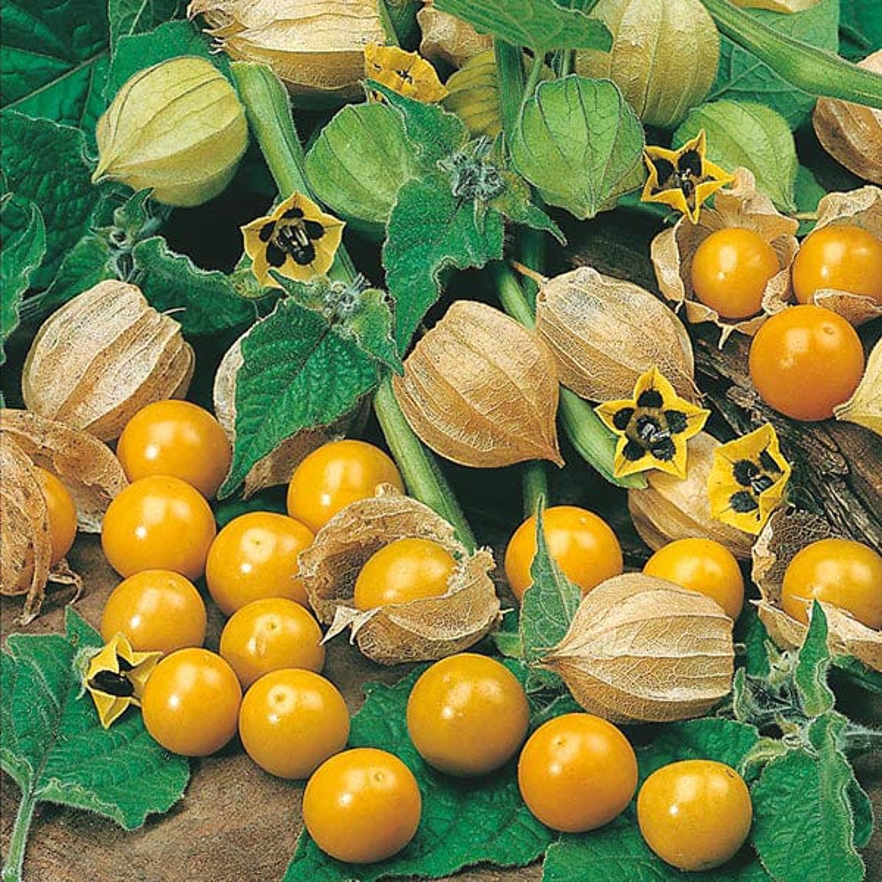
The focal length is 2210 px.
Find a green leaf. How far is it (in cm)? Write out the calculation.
Location: (293, 382)
Edge pixels: (221, 494), (332, 330)
Apparent size = sqrt((332 - 221)^2 + (494 - 330)^2) = 198 px
True size: about 3.5 cm
Depth = focal length * true size / apparent size = 2210 * 3.5 / 198 = 39.1 cm
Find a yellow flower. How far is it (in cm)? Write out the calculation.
Location: (651, 427)
Edge pixels: (641, 471), (663, 377)
Apparent size = sqrt((663 - 641)^2 + (471 - 377)^2) = 97 px
True size: about 1.7 cm
Depth = focal length * true size / apparent size = 2210 * 1.7 / 97 = 38.7 cm
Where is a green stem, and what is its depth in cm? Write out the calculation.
Location: (343, 269)
Edge pixels: (246, 62), (471, 547)
Apparent size = sqrt((471 - 246)^2 + (547 - 62)^2) = 535 px
True size: about 10.0 cm
Depth = focal length * true size / apparent size = 2210 * 10.0 / 535 = 41.3 cm
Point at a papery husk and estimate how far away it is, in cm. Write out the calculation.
Location: (404, 618)
Edge pixels: (315, 538), (487, 632)
Apparent size = sqrt((487 - 315)^2 + (632 - 538)^2) = 196 px
True size: about 3.3 cm
Depth = focal length * true size / apparent size = 2210 * 3.3 / 196 = 37.2 cm
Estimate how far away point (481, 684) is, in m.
0.350
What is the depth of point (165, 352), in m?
0.413
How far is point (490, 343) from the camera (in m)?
0.384
